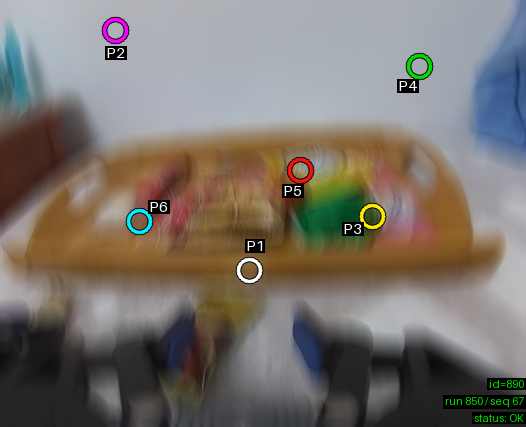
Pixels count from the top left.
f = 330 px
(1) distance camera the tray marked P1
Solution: 0.198 metres
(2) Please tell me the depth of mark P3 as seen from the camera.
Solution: 0.207 metres
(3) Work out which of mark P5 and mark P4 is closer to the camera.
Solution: Mark P5
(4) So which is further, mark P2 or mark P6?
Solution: Mark P2
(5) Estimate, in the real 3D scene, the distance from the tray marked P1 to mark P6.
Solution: 0.125 metres
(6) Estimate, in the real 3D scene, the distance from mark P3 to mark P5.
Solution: 0.104 metres
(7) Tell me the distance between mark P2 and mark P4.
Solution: 0.576 metres
